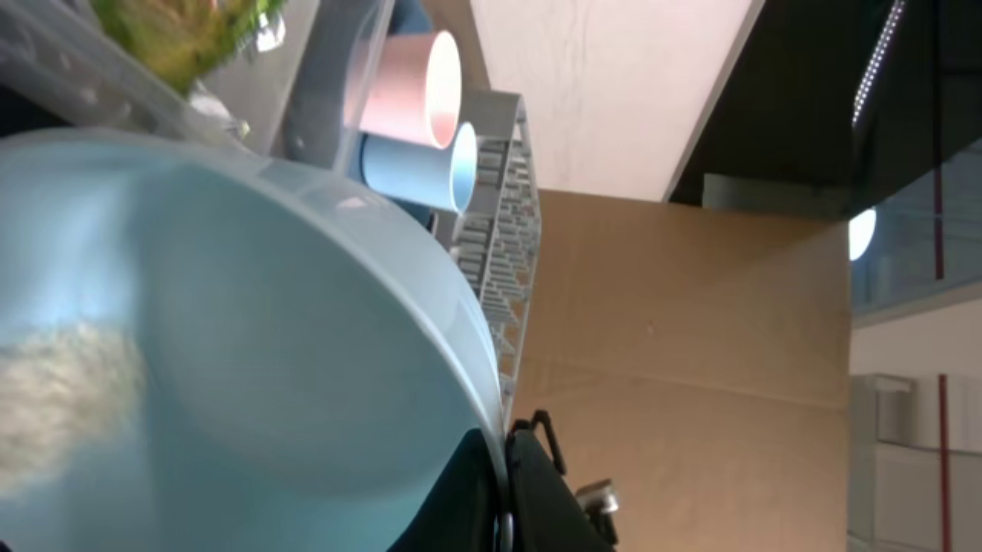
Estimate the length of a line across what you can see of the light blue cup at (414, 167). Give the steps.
Actual span ~ 10.2 cm
Endpoints: (362, 167), (476, 167)
Span in pixels = 476 - 362 = 114 px
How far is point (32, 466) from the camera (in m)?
0.121
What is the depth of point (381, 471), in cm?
15.0
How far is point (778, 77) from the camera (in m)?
0.762
